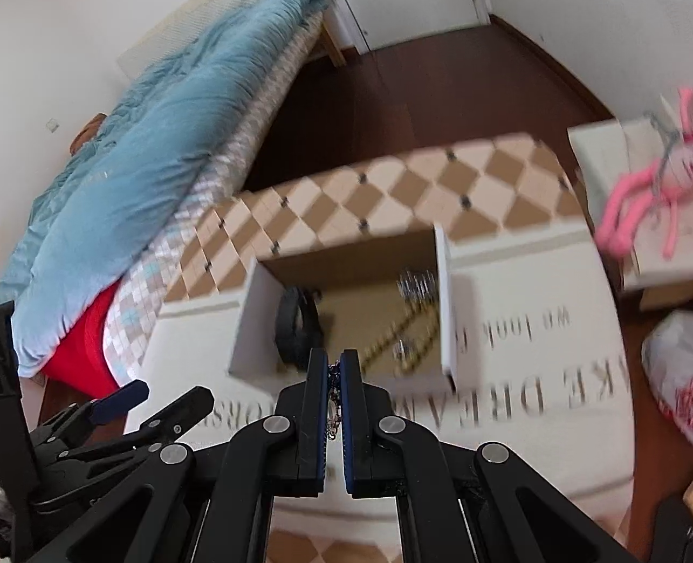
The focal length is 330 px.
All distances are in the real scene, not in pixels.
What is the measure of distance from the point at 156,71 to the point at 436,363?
2.13m

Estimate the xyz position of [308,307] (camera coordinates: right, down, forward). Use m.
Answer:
(-0.035, 0.025, 0.310)

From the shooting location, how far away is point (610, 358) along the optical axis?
8.08 inches

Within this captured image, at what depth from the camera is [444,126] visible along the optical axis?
1.14 m

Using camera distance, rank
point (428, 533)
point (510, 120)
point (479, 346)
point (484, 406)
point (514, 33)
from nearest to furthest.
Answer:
point (428, 533) → point (484, 406) → point (479, 346) → point (510, 120) → point (514, 33)

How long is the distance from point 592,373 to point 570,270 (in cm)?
9.8

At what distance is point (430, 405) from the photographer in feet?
0.83

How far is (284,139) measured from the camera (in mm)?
1540

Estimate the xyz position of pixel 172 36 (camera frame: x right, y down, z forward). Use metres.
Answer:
(-1.143, -1.632, 1.543)

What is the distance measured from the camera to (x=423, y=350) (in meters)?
0.28

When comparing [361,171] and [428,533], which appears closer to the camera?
[428,533]

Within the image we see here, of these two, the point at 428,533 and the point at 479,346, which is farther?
the point at 479,346

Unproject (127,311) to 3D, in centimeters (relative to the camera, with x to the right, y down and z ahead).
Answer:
(-35.0, 5.0, 44.9)

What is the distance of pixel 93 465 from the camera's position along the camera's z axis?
10.7 cm

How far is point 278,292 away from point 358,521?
0.24 metres

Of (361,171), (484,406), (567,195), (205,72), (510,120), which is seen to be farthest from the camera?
(510,120)

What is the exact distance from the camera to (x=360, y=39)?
177.7 cm

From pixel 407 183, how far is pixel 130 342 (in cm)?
46.7

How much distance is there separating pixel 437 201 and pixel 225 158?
50.7 centimetres

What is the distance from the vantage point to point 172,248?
526 mm

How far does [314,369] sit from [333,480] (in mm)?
195

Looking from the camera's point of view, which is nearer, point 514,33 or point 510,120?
point 510,120

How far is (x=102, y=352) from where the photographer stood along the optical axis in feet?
1.38
